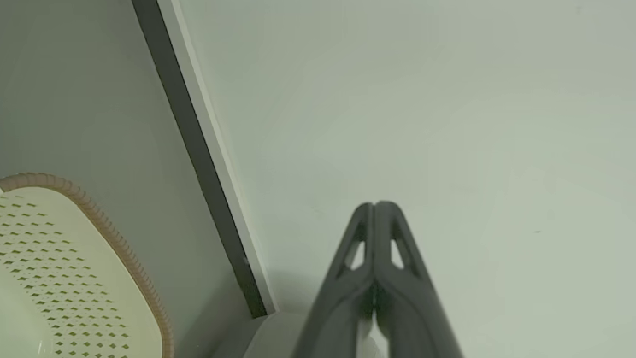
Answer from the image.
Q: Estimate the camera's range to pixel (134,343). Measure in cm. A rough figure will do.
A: Around 51 centimeters.
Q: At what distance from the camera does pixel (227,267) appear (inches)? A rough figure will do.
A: I'd say 36 inches.
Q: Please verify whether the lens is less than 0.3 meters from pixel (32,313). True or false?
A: False.
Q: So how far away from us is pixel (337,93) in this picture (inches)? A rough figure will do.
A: Close to 26 inches.
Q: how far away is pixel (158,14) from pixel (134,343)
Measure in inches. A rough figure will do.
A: I'd say 18 inches.
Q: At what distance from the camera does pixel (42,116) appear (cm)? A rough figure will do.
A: Its depth is about 54 centimeters.
